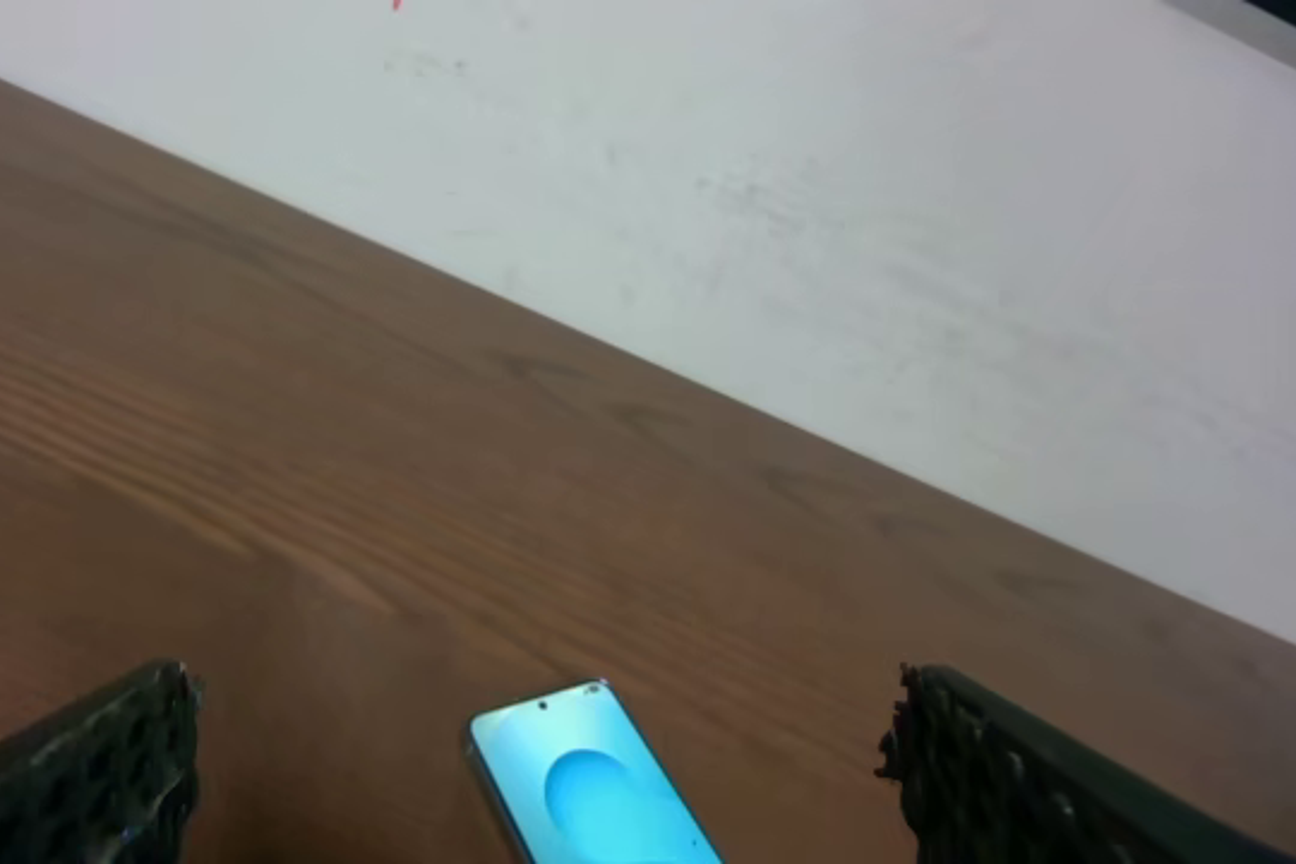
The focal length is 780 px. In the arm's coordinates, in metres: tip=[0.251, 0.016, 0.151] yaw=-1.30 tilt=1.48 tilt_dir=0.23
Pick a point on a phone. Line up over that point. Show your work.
Phone: at (582, 793)
Spot straight below the gripper: below the picture
Offset right in the picture ≈ 0.081 m
Offset up in the picture ≈ 0.104 m
Picture right, in the arm's axes = (cos(yaw), sin(yaw)) = (cos(-1.30), sin(-1.30)) = (0.267, -0.964)
Picture up, in the arm's axes = (-sin(yaw), cos(yaw)) = (0.964, 0.267)
Move = offset right × picture right + offset up × picture up = 0.081 × (0.267, -0.964) + 0.104 × (0.964, 0.267) = (0.122, -0.050) m
Goal = tip + move = (0.251, 0.016) + (0.122, -0.050) = (0.373, -0.034) m
Length of the move = √(0.122² + (-0.050)²) = 0.132 m
Lined up before moving (within 0.02 m)? 0.132 ≥ 0.02, so no
